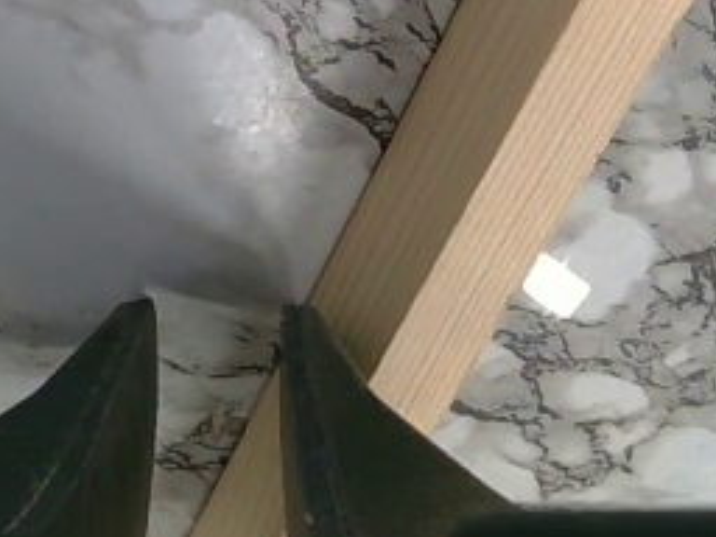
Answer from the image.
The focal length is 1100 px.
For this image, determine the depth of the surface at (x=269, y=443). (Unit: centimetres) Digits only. 16.5
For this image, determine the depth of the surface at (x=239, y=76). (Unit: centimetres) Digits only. 13.3
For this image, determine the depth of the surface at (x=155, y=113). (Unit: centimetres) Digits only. 13.2
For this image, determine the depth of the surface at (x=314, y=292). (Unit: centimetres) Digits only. 15.7
